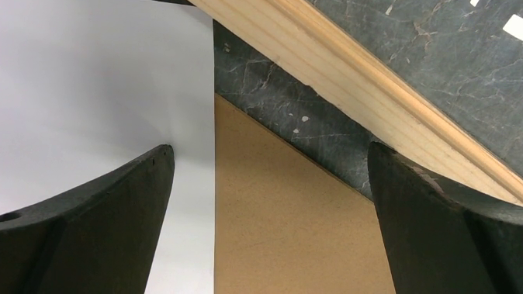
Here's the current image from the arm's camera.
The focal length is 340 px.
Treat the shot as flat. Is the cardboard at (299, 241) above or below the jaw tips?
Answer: below
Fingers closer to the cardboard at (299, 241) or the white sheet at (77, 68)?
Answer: the cardboard
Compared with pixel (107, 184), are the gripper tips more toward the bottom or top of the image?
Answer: top
